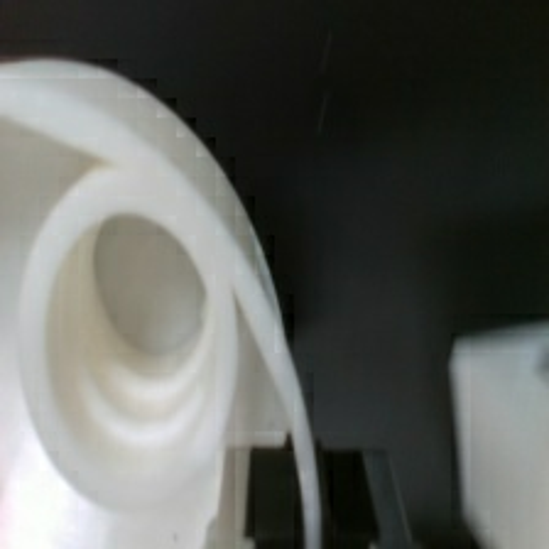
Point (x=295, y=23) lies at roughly 81 mm from the camera.
